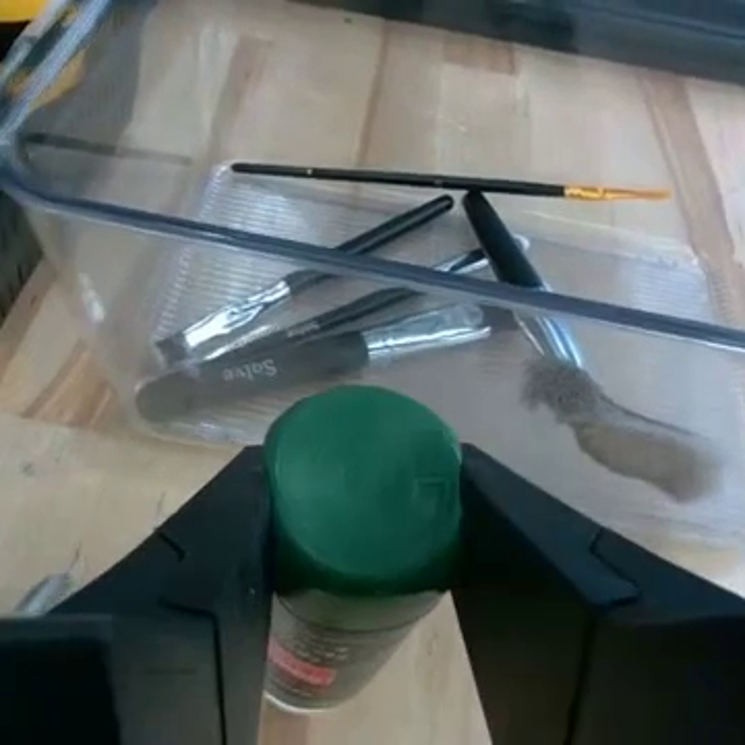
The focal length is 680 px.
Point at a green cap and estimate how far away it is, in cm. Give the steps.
Location: (363, 452)
Opposite edges: (363, 388), (363, 594)
Apparent span = 594 − 388 = 206 px
Physical span ≈ 3.0 cm
Depth = focal length × physical span ÷ apparent span = 680 × 3.0 ÷ 206 = 9.9 cm
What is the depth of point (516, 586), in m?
0.074
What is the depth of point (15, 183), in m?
0.117
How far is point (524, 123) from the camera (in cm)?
32.2
